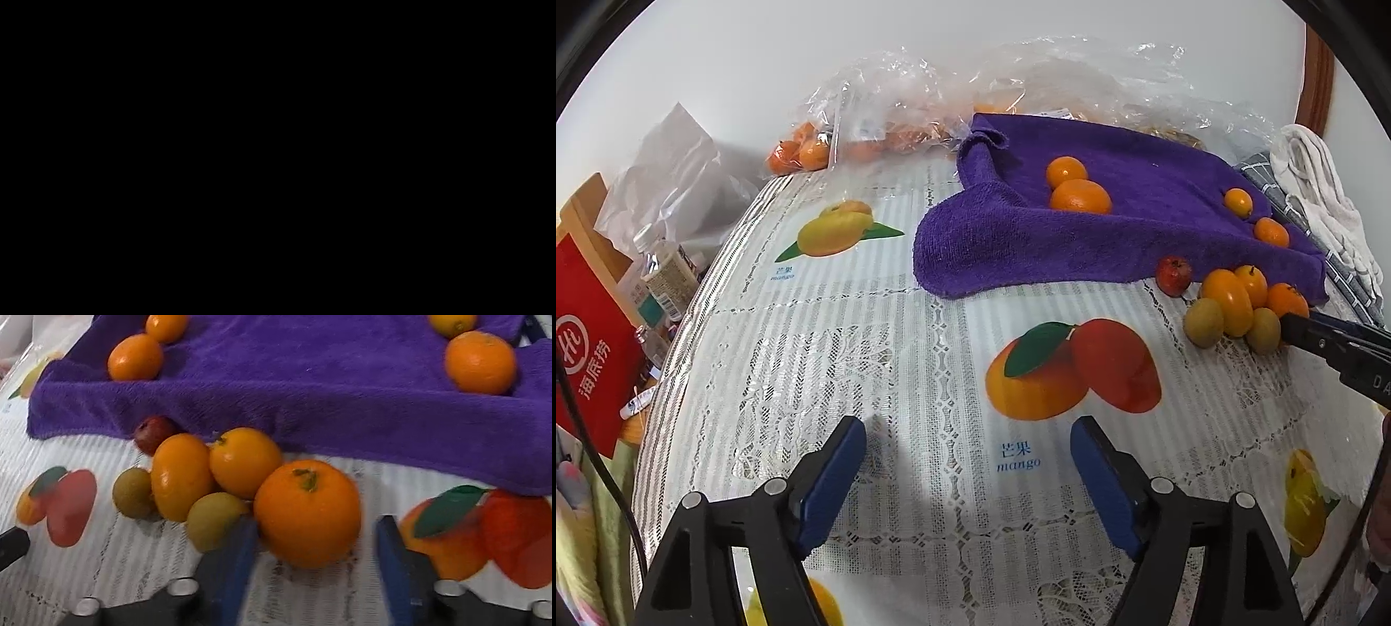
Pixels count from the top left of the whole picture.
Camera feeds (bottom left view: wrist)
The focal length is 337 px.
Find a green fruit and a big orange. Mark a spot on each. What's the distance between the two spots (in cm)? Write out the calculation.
Green fruit: pixel (213, 520), depth: about 12.7 cm
Big orange: pixel (306, 511), depth: about 11.4 cm
Offset in the image plane: about 3.8 cm
Depth offset = 12.7 - 11.4 = 1.3 cm
Total distance = sqrt(offset in the image plane^2 + depth offset^2) = sqrt(3.8^2 + 1.3^2) = 4.0 cm
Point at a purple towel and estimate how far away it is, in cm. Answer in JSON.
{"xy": [325, 372], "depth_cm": 19.7}
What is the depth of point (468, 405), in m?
0.132
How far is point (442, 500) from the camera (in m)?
0.144
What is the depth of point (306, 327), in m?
0.229
